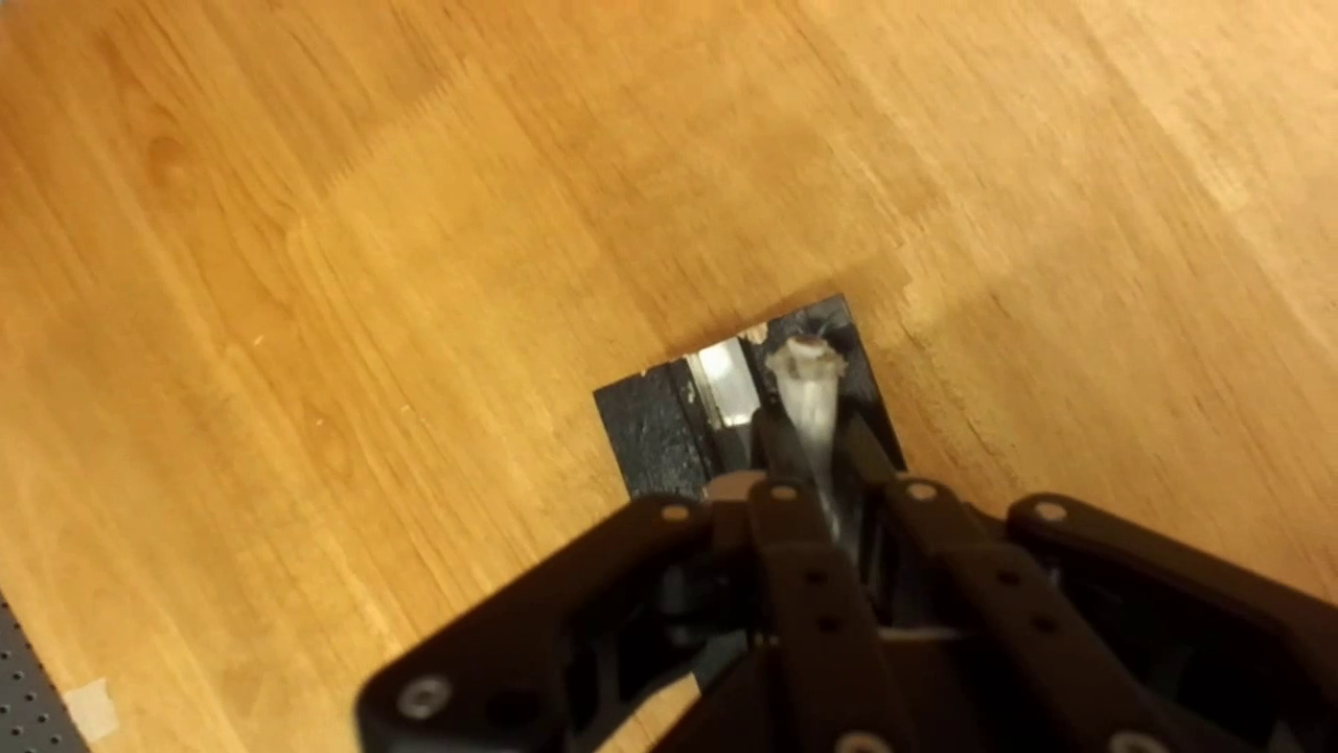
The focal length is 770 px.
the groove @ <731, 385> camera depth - 19.2 cm
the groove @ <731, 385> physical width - 1.5 cm
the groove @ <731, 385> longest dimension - 2.1 cm
